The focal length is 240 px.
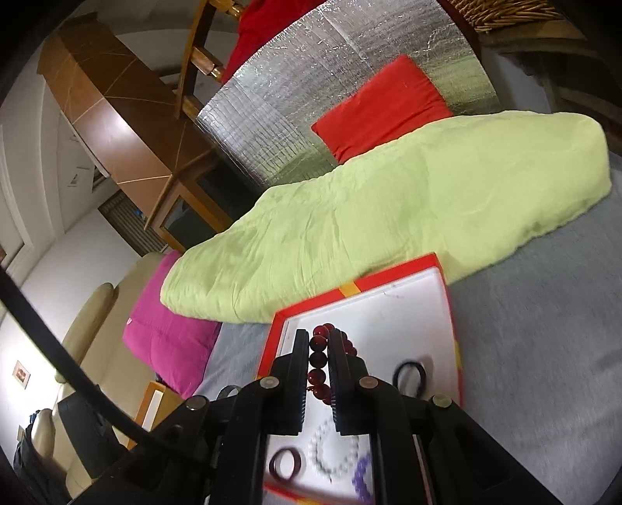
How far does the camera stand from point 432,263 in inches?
9.95

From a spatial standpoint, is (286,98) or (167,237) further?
(167,237)

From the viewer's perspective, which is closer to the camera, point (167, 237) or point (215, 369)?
point (215, 369)

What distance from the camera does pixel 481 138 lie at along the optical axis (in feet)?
0.714

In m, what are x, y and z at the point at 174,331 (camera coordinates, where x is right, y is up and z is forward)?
(-0.358, -0.146, 0.519)

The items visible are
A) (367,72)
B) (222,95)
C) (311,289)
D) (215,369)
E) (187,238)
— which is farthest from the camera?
(187,238)

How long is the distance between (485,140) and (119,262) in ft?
15.630

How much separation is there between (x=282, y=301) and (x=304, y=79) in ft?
2.332

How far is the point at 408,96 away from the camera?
0.487 m

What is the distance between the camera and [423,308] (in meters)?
0.242

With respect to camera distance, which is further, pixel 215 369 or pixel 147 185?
pixel 147 185

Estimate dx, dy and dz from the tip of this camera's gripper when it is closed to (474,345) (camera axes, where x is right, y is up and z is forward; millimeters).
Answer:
(150, -32, 54)

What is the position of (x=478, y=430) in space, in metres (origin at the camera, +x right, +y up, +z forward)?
(0.049, -0.047, 0.048)

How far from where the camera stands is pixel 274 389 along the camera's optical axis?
0.076 meters

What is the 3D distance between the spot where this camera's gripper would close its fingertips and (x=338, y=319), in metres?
0.198

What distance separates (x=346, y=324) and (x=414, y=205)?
0.593ft

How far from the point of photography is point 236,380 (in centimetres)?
38.8

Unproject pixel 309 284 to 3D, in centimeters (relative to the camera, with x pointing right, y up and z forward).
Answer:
(-0.8, -1.6, 34.0)

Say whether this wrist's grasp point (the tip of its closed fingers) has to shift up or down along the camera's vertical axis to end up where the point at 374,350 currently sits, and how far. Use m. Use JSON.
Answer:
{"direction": "down", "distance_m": 0.048}

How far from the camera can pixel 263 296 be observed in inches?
14.60

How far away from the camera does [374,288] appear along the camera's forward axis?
0.303 meters

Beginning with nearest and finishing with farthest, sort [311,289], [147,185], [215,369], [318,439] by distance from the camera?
[318,439] < [311,289] < [215,369] < [147,185]

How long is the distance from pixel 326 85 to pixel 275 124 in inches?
9.39

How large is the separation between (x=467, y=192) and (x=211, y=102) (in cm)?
90.5

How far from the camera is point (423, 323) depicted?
23.0 centimetres

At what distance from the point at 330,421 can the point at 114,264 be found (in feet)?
15.075

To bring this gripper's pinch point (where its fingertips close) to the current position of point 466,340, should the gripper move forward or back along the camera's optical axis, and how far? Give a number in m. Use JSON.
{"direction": "forward", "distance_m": 0.064}
